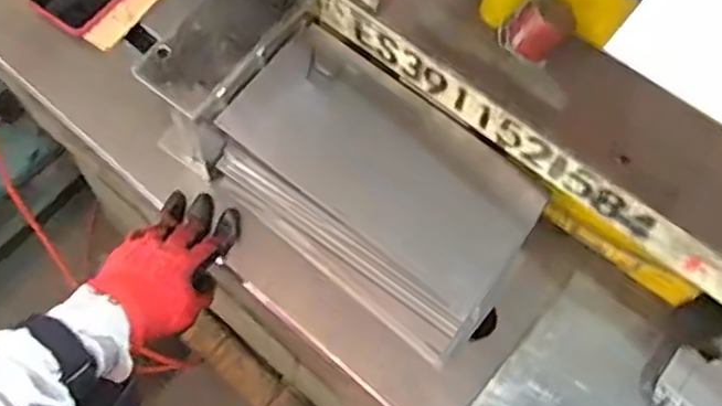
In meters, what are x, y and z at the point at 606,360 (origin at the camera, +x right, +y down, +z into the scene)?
(0.207, 0.133, 0.627)

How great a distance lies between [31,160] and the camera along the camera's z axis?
5.150ft

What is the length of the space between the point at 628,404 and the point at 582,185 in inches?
7.50

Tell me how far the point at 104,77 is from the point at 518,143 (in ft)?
1.741

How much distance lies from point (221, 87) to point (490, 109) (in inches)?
8.62

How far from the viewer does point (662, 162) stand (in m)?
0.563

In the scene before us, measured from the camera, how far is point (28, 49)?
77.7cm

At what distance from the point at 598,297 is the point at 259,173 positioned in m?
0.321

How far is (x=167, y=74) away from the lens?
568mm

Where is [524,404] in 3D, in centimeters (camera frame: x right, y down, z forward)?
(13.5, 16.7, 61.2)

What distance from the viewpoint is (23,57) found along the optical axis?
77.8cm

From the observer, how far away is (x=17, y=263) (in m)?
1.676

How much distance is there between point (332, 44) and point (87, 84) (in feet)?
1.272

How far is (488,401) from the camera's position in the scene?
23.98 inches

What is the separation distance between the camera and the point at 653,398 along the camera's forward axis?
59.8 centimetres

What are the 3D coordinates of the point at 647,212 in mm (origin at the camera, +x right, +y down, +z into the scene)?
(212, 6, 547)

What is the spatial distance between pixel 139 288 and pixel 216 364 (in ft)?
2.869

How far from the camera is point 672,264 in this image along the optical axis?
57.2 cm
